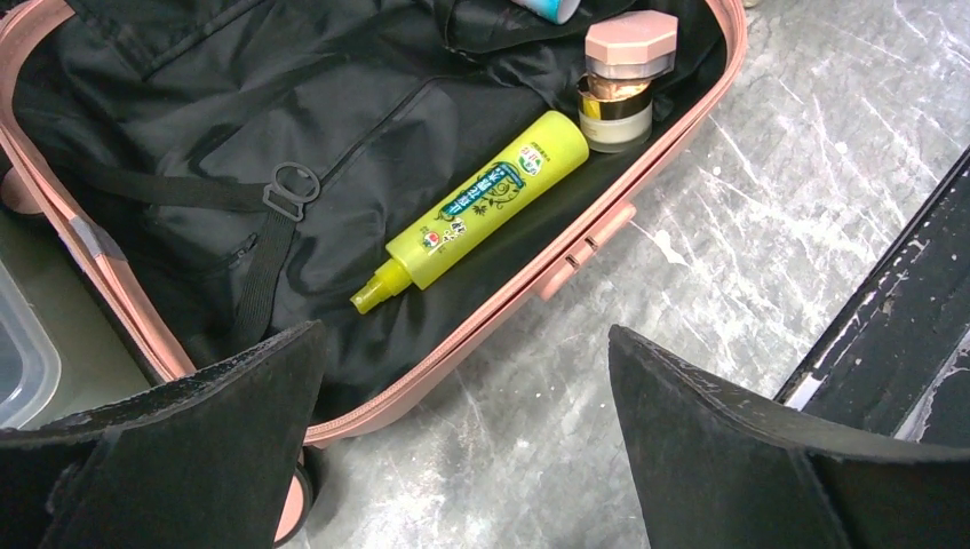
How far is the yellow-green spray bottle @ column 486, row 212 from where the fingertips are?
[A] 8.6 inches [B] 4.4 inches
A
